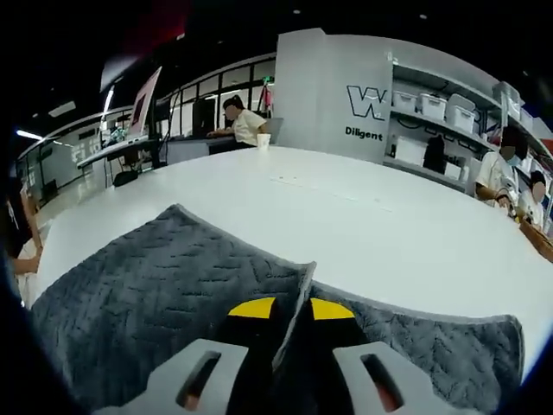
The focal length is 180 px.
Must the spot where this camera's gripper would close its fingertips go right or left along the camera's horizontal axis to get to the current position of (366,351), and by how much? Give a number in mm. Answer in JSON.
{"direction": "right", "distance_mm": 18}

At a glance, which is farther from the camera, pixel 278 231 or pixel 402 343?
pixel 278 231

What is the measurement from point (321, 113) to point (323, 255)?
2594 mm

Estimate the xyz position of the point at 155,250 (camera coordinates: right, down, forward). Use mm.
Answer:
(-139, 36, 155)

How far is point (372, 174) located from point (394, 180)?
0.08 m

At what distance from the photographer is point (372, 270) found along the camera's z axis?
168mm

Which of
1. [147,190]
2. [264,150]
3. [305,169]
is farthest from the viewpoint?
[264,150]

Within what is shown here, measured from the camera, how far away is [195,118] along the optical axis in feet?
7.30

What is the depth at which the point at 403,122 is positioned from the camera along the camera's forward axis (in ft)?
5.86

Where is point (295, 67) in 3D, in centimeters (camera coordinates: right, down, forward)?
(11.9, -218.3, 202.3)

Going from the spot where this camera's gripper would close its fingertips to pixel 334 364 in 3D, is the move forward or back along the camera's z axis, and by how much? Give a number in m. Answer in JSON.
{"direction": "back", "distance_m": 0.081}

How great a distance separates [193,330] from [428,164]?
2.39 metres

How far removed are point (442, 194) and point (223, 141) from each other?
213.8 cm

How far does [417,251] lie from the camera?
0.20 m

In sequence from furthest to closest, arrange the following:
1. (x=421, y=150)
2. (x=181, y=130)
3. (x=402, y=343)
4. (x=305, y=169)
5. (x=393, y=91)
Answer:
1. (x=181, y=130)
2. (x=421, y=150)
3. (x=393, y=91)
4. (x=305, y=169)
5. (x=402, y=343)

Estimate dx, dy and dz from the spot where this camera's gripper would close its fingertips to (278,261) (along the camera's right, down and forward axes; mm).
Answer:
(-19, -14, 37)

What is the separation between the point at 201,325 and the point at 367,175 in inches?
22.92

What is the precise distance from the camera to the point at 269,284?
0.14 metres

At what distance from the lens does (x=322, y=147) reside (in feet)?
8.16

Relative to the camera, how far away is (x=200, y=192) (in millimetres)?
331

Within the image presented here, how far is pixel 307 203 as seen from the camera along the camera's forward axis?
0.31 metres

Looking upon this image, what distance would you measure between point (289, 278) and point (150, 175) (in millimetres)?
564

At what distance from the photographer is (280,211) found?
275 mm

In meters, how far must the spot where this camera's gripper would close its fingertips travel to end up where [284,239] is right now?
0.09

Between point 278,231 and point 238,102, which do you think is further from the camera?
point 238,102

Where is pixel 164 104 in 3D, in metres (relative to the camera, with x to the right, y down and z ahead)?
(-1.904, -1.746, 1.952)

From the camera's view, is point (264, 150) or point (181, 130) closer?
point (264, 150)
